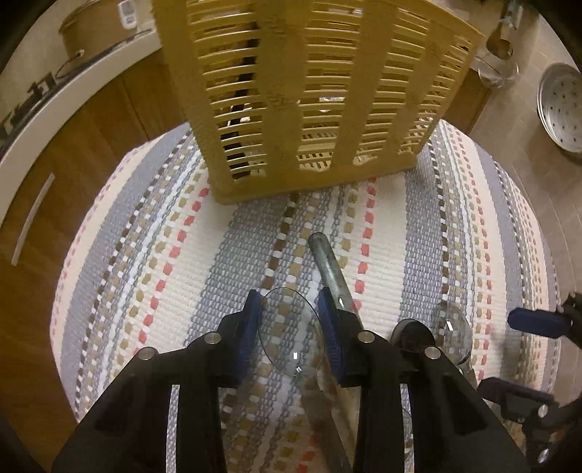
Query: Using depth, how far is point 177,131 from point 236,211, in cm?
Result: 13.6 cm
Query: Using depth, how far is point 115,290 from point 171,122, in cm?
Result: 51.4 cm
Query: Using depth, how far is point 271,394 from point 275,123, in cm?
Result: 15.1 cm
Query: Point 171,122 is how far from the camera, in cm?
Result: 46.2 cm
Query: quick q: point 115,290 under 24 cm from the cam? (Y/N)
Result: Y
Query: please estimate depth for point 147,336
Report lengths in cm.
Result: 11.7 cm
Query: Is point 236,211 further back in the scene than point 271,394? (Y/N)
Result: Y
